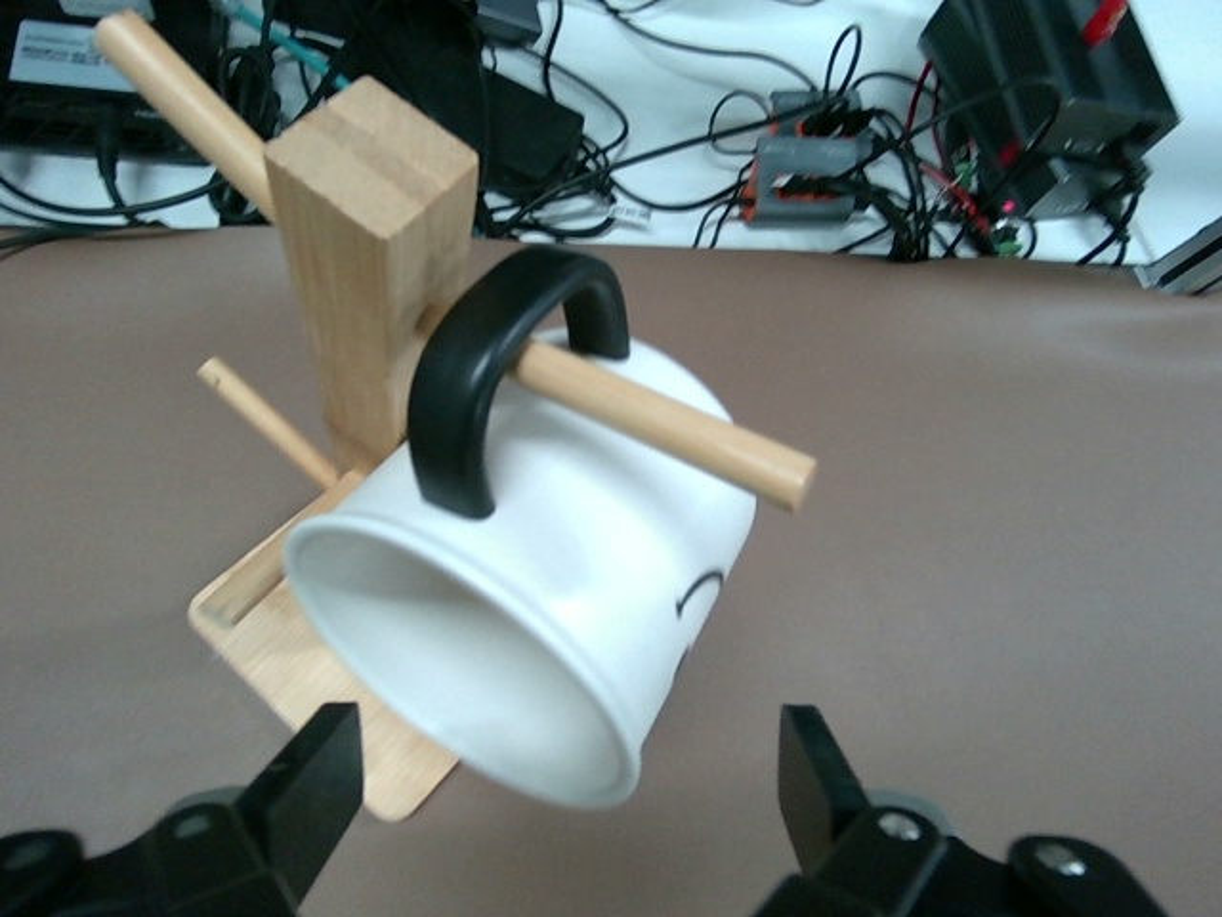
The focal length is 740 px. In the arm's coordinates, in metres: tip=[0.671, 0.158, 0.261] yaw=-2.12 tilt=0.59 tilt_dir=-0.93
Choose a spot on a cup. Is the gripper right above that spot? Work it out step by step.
Cup: at (554, 612)
Going straight down, the gripper lands at: (570, 746)
Error right in the image ≈ -0.010 m
Error up in the image ≈ 0.020 m
Image right, in the arm's axes = (cos(yaw), sin(yaw)) = (cos(-2.12), sin(-2.12)) = (-0.522, -0.853)
Image up, in the arm's axes = (-sin(yaw), cos(yaw)) = (0.853, -0.522)
Move = error right × image right + error up × image up = -0.010 × (-0.522, -0.853) + 0.020 × (0.853, -0.522) = (0.022, -0.002) m
Target = tip + move = (0.671, 0.158) + (0.022, -0.002) = (0.693, 0.156) m
Distance to move = √(0.022² + (-0.002)²) = 0.022 m
Lined up (within 0.02 m)? 0.022 ≥ 0.02, so no
